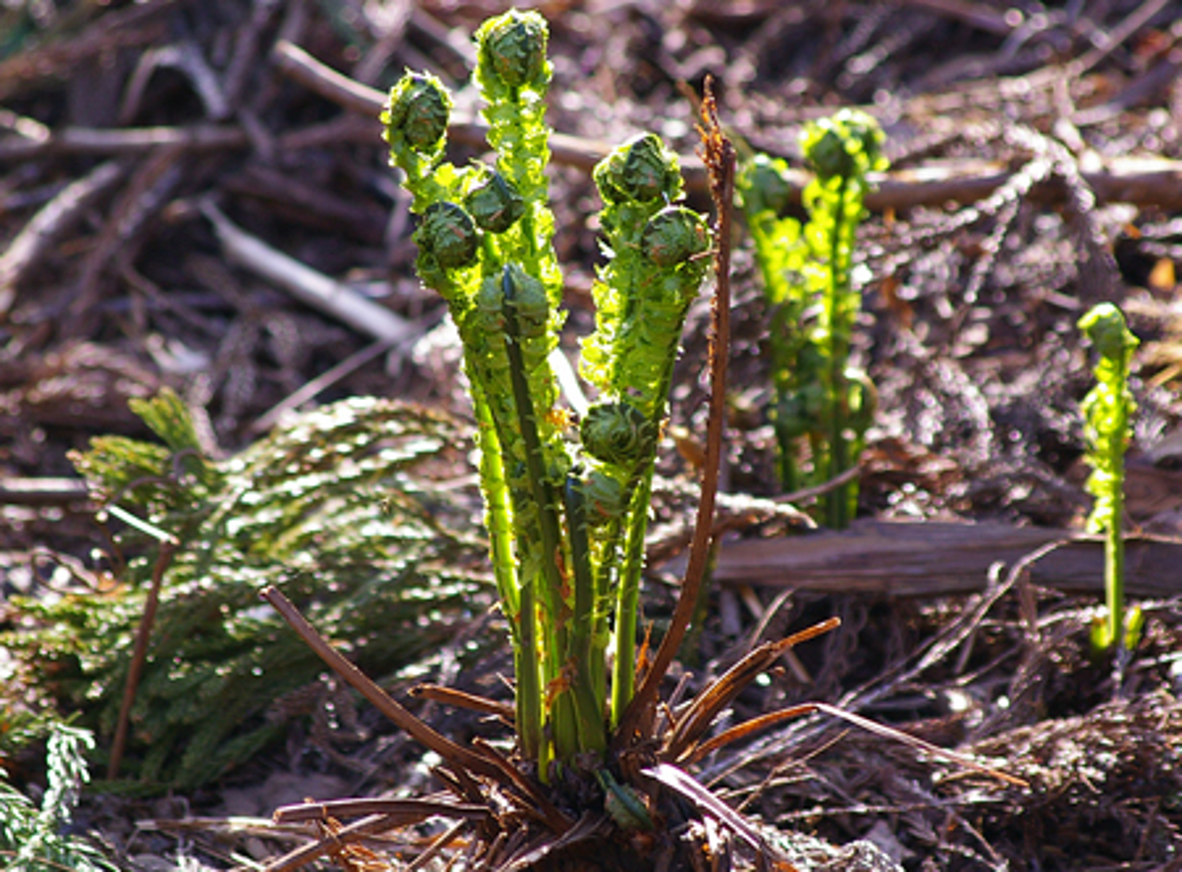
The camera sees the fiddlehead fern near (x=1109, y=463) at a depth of 69.2 cm.
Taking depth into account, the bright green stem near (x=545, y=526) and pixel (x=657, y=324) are 7.8 cm apart.
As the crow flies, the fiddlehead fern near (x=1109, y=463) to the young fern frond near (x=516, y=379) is 27.0 cm.
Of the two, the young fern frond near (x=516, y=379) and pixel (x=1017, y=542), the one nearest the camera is the young fern frond near (x=516, y=379).
